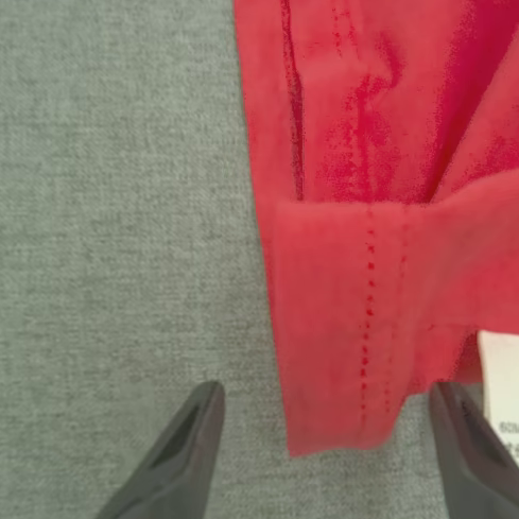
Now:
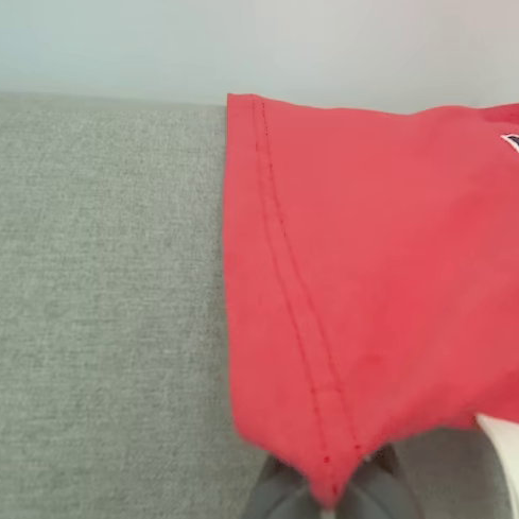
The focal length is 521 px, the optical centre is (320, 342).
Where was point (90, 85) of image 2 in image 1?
out of view
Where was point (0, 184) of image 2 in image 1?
out of view
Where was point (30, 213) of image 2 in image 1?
out of view
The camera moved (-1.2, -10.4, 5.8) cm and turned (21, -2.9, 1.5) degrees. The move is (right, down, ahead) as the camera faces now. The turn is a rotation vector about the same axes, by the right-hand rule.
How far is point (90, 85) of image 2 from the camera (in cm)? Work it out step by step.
Same point in image 1: out of view, so can't triangulate
Depth by eye ≈ 37.6 cm
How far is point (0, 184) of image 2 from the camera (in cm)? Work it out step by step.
Same point in image 1: out of view, so can't triangulate
Depth by eye ≈ 18.7 cm
